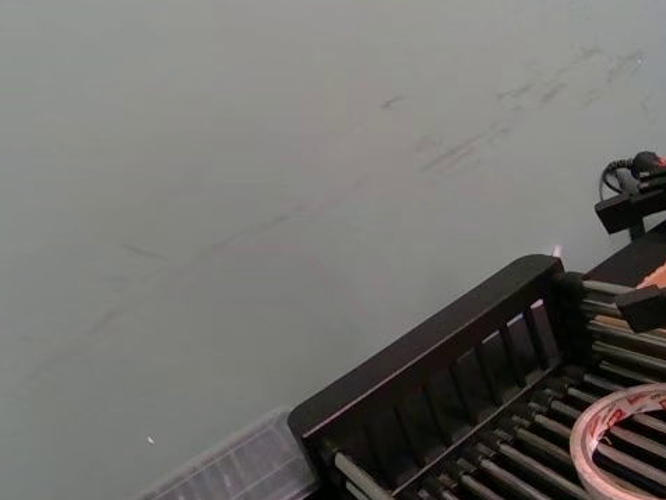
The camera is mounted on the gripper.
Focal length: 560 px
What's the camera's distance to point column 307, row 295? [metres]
0.49 metres
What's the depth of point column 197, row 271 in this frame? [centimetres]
45 centimetres
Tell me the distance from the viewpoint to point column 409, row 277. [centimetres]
53 centimetres
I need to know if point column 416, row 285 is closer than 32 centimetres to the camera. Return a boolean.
false
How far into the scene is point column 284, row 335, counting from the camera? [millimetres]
500 millimetres
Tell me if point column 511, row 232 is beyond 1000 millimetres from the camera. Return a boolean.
false
